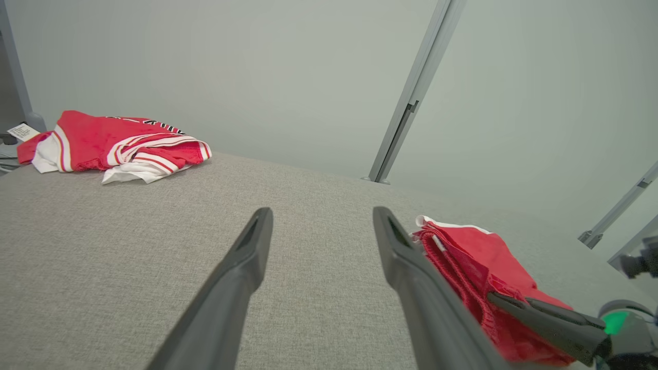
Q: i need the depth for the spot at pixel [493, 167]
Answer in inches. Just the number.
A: 33.4
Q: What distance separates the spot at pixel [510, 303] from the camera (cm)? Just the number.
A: 22.6
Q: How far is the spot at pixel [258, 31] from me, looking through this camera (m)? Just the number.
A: 0.589
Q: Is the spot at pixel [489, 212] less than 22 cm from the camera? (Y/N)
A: N
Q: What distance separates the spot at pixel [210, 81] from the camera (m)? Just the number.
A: 0.640
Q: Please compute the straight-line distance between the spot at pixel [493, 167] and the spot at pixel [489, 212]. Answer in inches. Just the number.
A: 15.9
